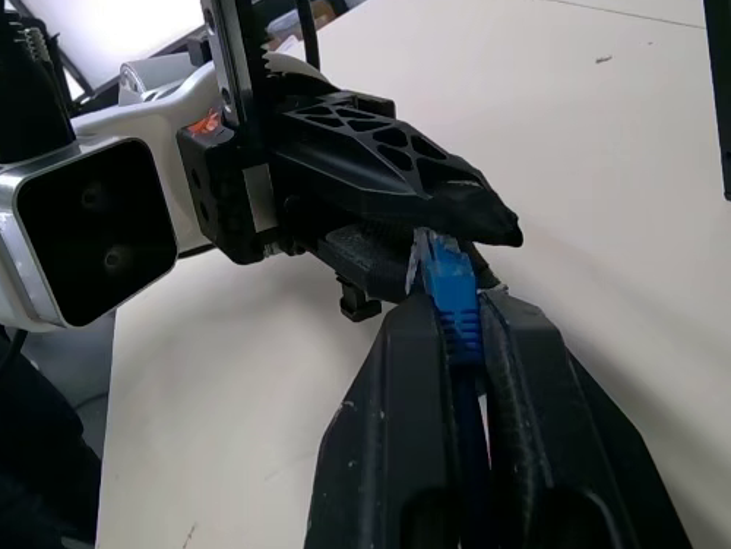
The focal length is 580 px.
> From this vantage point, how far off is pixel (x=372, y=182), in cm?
12.2 centimetres from the camera.
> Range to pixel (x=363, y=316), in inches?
The depth is 8.7 inches.
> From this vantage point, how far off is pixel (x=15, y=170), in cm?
It's roughly 13.9 centimetres from the lens.
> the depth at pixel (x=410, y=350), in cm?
Depth: 7.4 centimetres.
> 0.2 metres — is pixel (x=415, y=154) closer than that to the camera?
yes
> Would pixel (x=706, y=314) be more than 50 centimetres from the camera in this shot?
no
